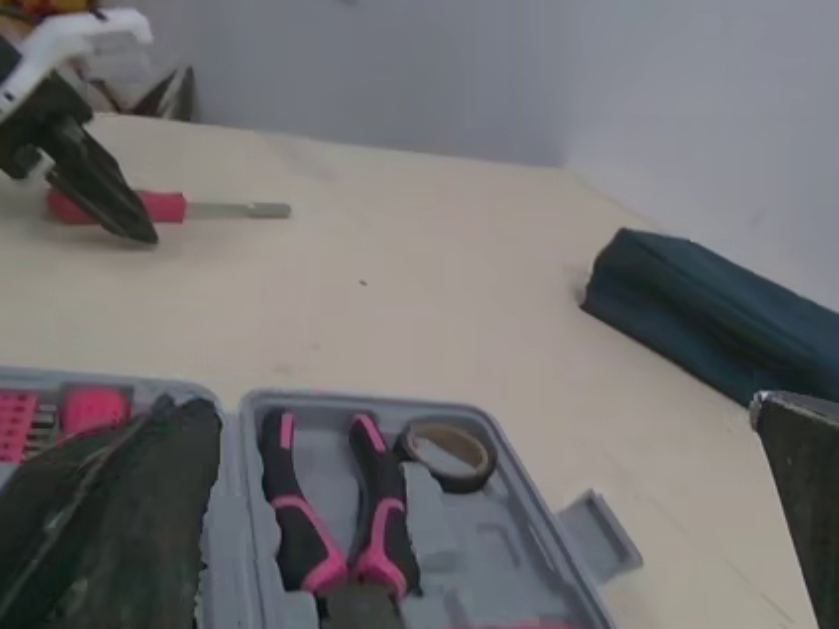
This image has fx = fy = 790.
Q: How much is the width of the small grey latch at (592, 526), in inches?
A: 0.7 in
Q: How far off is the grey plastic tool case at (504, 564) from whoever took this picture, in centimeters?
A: 30.3 cm
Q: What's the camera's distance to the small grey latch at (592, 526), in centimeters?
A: 31.2 cm
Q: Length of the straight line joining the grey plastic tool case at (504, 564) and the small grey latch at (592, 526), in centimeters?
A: 3.9 cm
